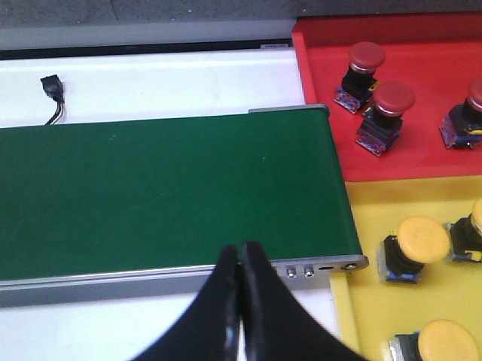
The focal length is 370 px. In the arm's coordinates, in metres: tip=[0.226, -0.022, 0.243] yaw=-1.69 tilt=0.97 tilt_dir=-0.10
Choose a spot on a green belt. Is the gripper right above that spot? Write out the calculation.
Green belt: at (166, 195)
Spot straight below the gripper: (257, 358)
Offset right in the image ≈ -0.072 m
Offset up in the image ≈ 0.123 m
Image right, in the arm's axes = (cos(yaw), sin(yaw)) = (cos(-1.69), sin(-1.69)) = (-0.119, -0.993)
Image up, in the arm's axes = (-sin(yaw), cos(yaw)) = (0.993, -0.119)
Move = offset right · image right + offset up · image up = -0.072 · (-0.119, -0.993) + 0.123 · (0.993, -0.119) = (0.131, 0.057) m
Goal = tip + move = (0.226, -0.022) + (0.131, 0.057) = (0.357, 0.035) m
Length of the move = √(0.131² + 0.057²) = 0.143 m
Lined up (within 0.02 m)? 0.143 ≥ 0.02, so no
